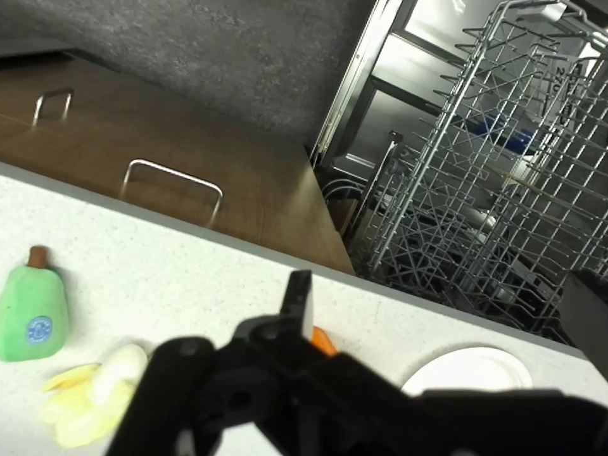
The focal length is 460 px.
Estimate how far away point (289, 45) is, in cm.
123.3
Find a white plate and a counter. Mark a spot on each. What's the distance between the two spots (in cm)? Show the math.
White plate: pixel (470, 369), depth ≈ 55.9 cm
Counter: pixel (159, 278), depth ≈ 45.4 cm
Offset in the image plane ≈ 35.3 cm
Depth offset = 55.9 - 45.4 = 10.5 cm
Straight-line distance = sqrt(offset in the image plane^2 + depth offset^2) = sqrt(35.3^2 + 10.5^2) = 36.8 cm
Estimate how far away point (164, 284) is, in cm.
45.6
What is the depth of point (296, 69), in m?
1.259
